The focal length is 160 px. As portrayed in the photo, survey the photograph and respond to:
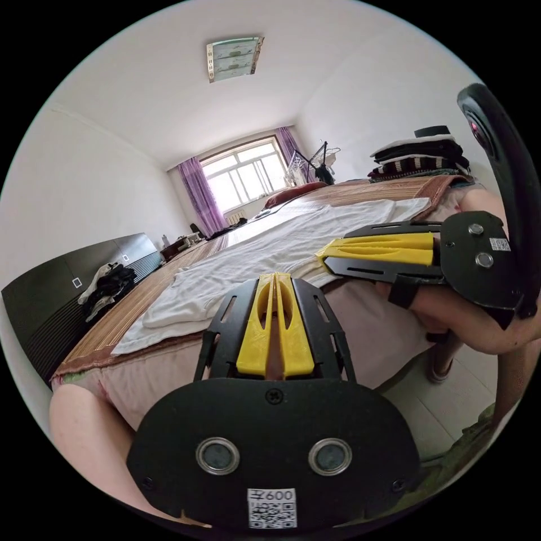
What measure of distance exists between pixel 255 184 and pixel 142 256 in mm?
3789

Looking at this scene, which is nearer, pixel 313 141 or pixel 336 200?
pixel 336 200

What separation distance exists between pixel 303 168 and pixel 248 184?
1772mm

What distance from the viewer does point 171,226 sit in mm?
3207

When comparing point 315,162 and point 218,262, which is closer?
point 218,262

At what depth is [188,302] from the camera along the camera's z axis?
23.1cm

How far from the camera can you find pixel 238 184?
4292 millimetres

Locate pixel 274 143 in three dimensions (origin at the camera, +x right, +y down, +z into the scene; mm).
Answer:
(35, -4029, 3927)

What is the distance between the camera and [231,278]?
0.996 feet

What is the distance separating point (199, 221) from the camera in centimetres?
424.5

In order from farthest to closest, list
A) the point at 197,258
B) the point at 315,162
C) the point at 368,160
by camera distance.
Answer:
the point at 315,162 → the point at 368,160 → the point at 197,258

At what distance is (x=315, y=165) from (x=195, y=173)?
325.0cm

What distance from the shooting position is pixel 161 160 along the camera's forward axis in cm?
289.1

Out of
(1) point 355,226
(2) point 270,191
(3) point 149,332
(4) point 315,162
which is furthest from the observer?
(2) point 270,191

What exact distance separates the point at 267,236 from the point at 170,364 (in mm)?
477

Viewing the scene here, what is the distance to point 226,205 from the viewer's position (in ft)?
14.630

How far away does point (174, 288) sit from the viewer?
375mm

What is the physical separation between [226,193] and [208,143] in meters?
1.584

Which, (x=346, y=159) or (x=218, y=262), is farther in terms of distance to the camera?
(x=346, y=159)

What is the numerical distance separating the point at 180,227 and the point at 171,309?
13.875 ft

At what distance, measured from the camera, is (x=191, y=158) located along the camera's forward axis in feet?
11.397

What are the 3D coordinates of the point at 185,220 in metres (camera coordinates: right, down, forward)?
(-2.558, -1.599, 4.048)

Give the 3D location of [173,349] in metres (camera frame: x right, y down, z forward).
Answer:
(-0.133, 0.097, 0.174)
